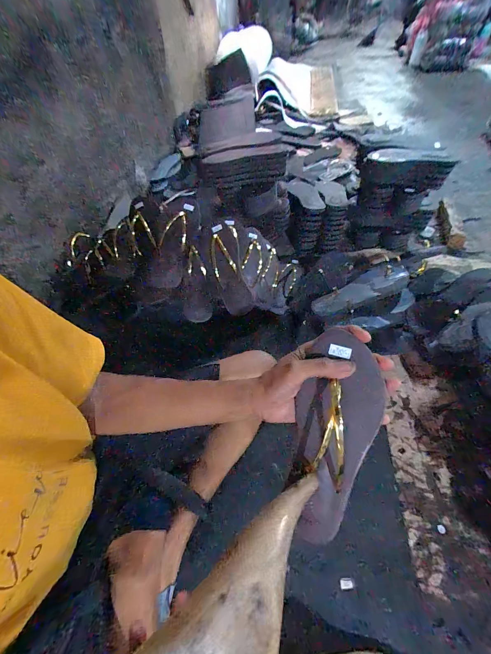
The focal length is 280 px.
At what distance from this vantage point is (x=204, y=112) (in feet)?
5.69

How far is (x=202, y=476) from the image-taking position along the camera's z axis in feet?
1.51

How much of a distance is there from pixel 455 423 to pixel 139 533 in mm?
619

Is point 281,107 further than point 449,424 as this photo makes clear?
Yes

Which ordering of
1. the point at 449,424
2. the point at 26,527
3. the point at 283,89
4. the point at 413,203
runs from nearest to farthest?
the point at 26,527, the point at 449,424, the point at 413,203, the point at 283,89

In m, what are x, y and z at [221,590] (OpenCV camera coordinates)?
(-0.020, 0.225, 0.234)

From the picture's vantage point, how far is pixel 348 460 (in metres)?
0.32

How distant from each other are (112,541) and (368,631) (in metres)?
0.38

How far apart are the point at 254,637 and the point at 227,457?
26.8 centimetres

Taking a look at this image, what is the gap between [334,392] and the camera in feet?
1.03

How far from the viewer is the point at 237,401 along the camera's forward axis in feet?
1.16

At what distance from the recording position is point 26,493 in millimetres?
233

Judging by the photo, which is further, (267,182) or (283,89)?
(283,89)

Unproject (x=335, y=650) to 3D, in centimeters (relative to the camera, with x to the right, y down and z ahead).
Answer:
(12.1, 43.8, 37.3)

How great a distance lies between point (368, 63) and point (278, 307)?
2.41 meters

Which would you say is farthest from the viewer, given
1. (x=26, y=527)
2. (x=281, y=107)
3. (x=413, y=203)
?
(x=281, y=107)

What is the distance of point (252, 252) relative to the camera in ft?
2.40

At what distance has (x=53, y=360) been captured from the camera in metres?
0.28

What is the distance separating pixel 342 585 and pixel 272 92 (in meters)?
1.82

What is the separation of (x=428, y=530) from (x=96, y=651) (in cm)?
50.5

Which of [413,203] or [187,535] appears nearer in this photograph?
[187,535]

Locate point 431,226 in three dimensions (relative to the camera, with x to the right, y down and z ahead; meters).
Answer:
(0.646, -0.351, 0.957)

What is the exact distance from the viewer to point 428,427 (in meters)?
0.58
